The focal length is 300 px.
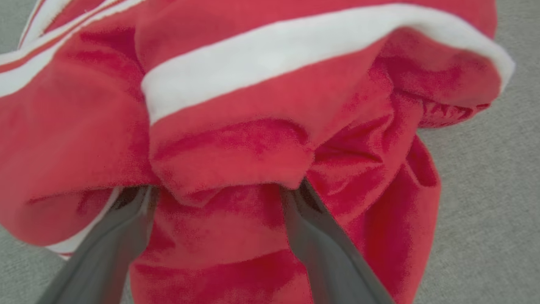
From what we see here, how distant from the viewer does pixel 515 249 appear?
0.162 metres

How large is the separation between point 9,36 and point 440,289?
11.98 inches

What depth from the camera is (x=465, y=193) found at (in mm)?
169

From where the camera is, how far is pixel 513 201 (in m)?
0.171

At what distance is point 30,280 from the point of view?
0.127 metres

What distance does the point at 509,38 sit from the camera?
0.212m

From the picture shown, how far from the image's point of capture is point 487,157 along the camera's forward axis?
0.584ft

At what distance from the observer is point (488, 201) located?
16.9cm

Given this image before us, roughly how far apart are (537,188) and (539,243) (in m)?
0.029

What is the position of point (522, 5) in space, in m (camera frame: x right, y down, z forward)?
(0.176, -0.102, 0.226)

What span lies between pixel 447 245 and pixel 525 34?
0.159 m

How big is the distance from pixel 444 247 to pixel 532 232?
4.9 centimetres

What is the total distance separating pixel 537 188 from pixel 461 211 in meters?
0.048

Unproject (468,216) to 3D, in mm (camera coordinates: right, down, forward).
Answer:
(100, 33, 165)

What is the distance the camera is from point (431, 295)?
0.150m

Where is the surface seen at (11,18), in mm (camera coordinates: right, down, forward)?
(-189, -99, 186)

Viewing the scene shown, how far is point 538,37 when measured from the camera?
0.216 meters
